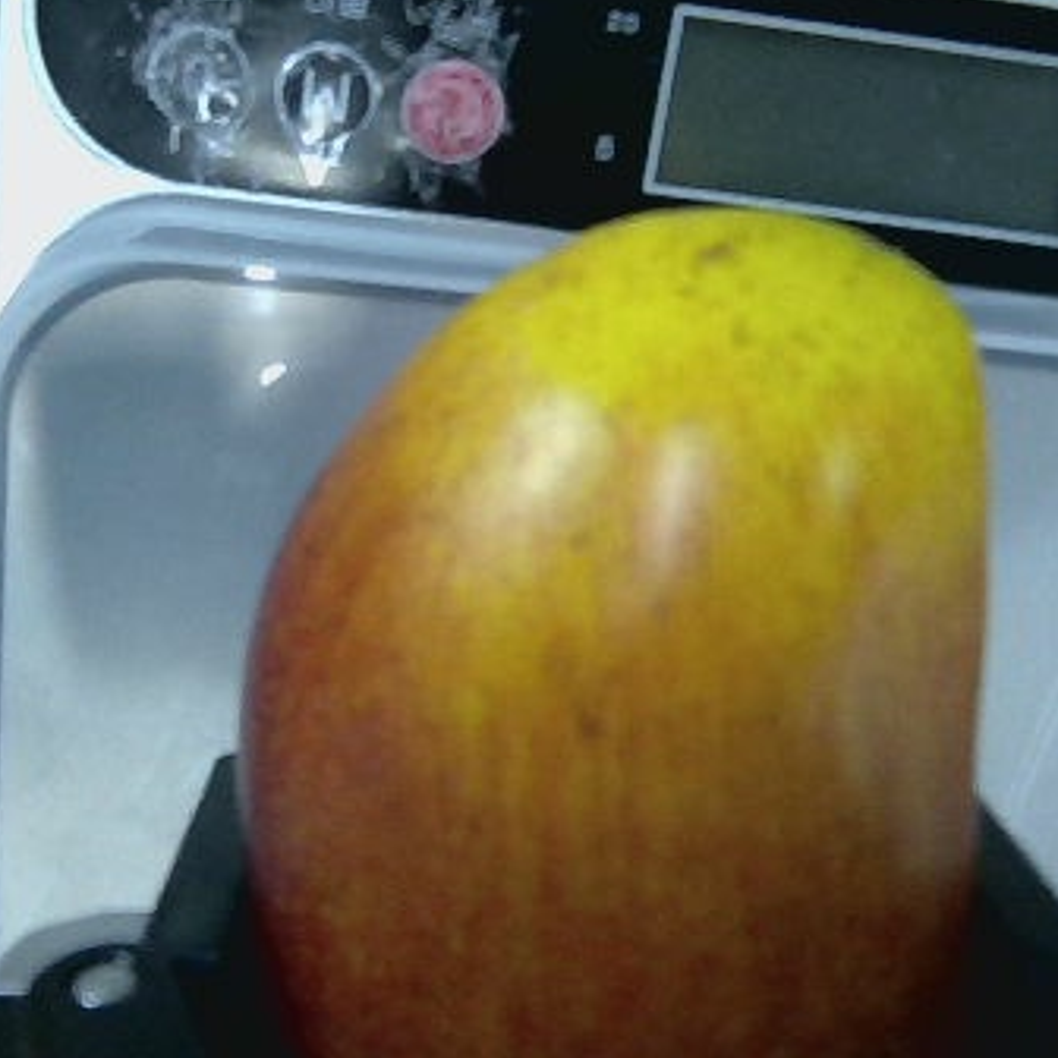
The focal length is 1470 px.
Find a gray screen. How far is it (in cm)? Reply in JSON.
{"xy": [886, 118], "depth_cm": 17.5}
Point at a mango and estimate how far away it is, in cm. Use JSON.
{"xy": [640, 640], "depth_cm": 11.1}
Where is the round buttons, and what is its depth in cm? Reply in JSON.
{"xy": [319, 99], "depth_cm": 17.2}
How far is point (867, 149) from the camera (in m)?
0.18
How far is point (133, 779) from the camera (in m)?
0.18
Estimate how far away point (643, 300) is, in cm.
12.2
